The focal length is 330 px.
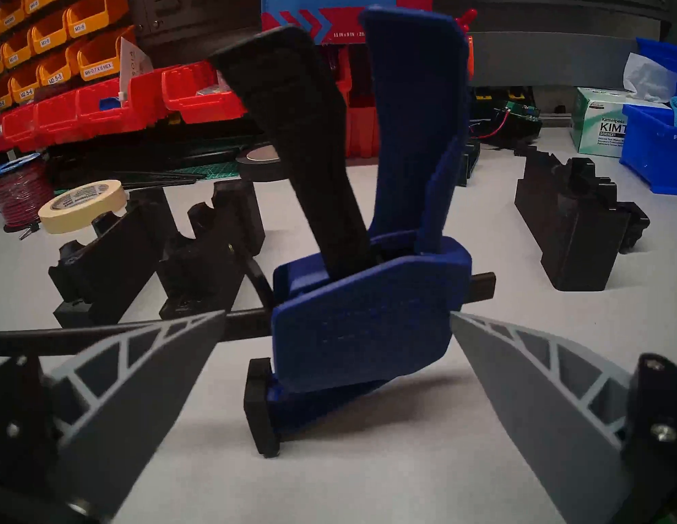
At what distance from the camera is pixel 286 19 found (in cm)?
30.5

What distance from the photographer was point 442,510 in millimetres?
122

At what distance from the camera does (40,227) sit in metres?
0.390

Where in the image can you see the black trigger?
(304, 141)

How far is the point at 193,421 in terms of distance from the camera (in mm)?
164

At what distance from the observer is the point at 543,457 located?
0.224 feet

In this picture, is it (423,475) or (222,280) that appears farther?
(222,280)

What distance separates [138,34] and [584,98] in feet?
2.390

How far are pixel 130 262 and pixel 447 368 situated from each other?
238 millimetres

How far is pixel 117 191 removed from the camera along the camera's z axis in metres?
0.404

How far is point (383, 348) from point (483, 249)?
6.78 inches

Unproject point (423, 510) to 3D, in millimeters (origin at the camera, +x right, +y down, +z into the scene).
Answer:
(33, 98, 123)

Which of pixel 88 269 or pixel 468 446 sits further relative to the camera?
pixel 88 269

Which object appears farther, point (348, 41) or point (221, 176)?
point (221, 176)

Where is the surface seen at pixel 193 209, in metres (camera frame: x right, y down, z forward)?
(-0.107, -0.038, 0.237)

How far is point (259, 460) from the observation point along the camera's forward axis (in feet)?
0.479

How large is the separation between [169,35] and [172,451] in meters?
0.635

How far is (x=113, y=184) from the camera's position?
0.423 meters
